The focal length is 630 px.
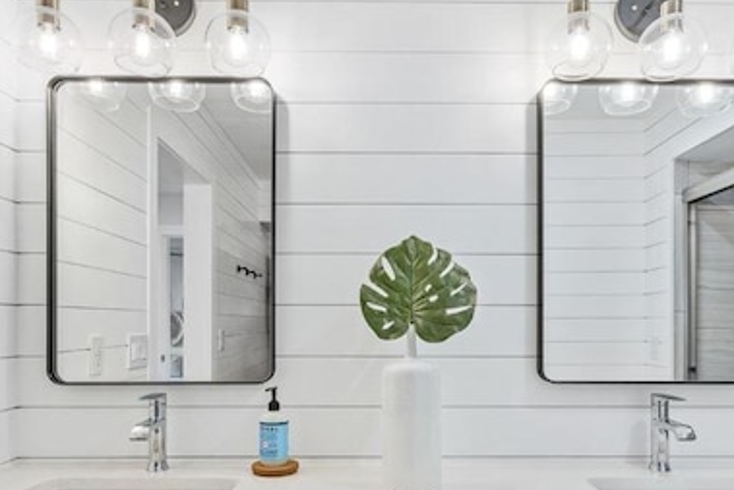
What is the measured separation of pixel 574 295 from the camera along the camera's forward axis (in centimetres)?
149

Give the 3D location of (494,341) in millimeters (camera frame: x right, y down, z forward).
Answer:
(311, 237, 1498)

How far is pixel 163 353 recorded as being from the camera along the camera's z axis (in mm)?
1490

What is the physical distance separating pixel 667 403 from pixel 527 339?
0.34 meters

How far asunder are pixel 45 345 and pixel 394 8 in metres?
1.17

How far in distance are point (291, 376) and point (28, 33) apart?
3.10 feet

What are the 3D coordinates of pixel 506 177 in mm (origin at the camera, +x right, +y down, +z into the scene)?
(340, -161, 1538)

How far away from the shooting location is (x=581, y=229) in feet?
4.92

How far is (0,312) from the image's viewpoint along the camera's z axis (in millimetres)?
1465

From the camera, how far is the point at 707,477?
1.35 m

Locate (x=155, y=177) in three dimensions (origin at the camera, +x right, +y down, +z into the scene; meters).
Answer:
(-0.50, -0.16, 1.53)

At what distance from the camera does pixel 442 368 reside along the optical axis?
1495 mm

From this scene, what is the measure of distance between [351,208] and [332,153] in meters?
0.14

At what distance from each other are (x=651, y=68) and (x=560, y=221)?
1.28 ft

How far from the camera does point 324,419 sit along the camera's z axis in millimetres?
1484

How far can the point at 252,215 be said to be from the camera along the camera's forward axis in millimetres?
1512

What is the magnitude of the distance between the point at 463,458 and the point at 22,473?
3.36 ft

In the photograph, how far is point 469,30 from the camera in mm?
1580
